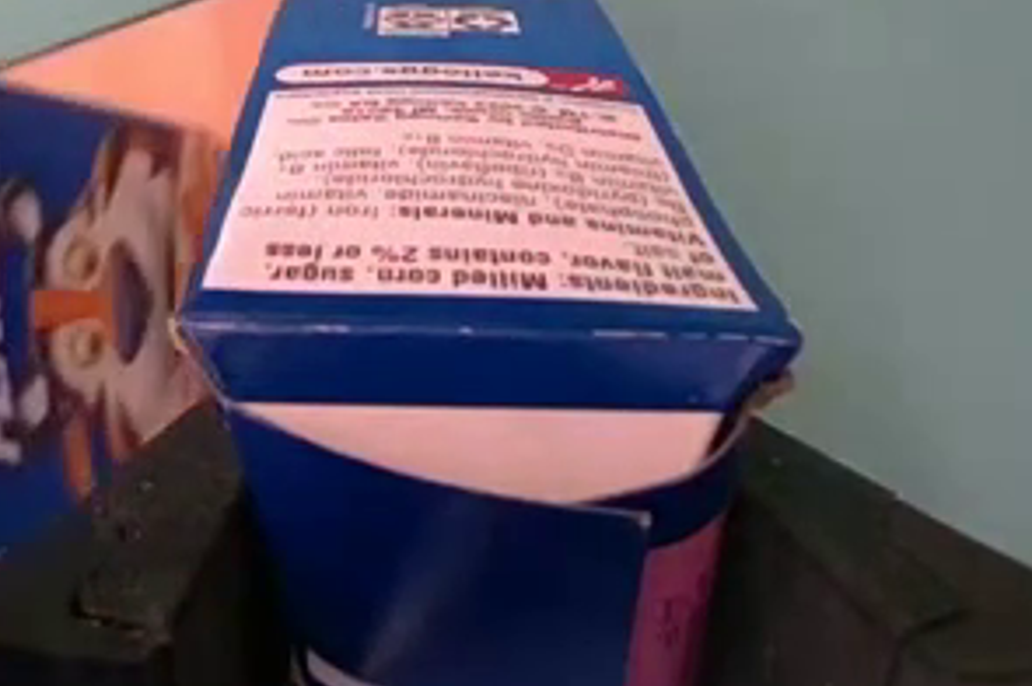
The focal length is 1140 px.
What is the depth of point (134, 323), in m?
0.206
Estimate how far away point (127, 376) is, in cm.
20.1
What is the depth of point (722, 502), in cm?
7.3
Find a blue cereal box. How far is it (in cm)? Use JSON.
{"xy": [488, 320], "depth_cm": 7.1}
